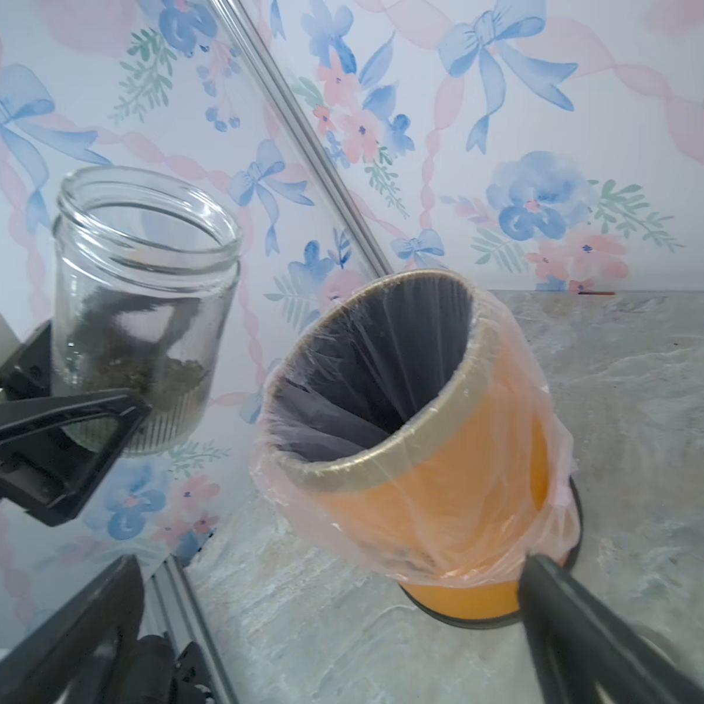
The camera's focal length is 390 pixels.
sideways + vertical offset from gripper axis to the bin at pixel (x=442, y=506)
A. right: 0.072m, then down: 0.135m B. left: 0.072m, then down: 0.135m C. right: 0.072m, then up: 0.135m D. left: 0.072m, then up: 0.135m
A
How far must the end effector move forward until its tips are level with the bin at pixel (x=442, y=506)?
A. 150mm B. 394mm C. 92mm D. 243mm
A
